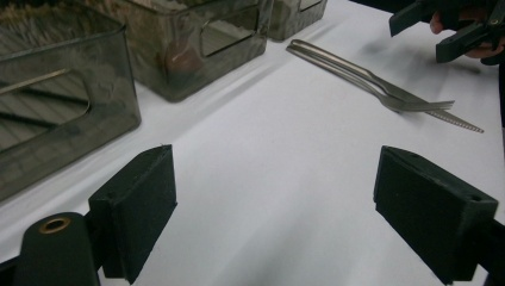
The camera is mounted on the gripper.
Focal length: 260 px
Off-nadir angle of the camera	44 deg
